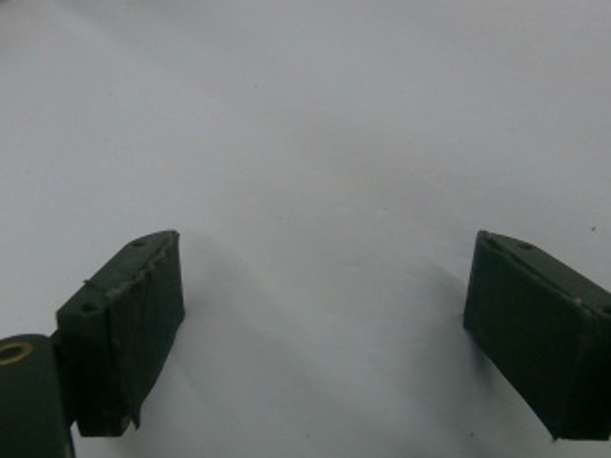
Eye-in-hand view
* **the spot at (306, 107) camera depth:** 13.9 cm
* **the spot at (2, 214) range from camera:** 11.6 cm
* **the spot at (554, 271) compared to the spot at (176, 203), nearer:** the spot at (554, 271)
* **true distance the spot at (554, 271) to the spot at (306, 107):** 9.2 cm
* **range to the spot at (251, 193):** 12.3 cm
* **d(the spot at (239, 233), the spot at (176, 203)):** 2.2 cm
* **measured depth of the spot at (327, 397):** 9.9 cm
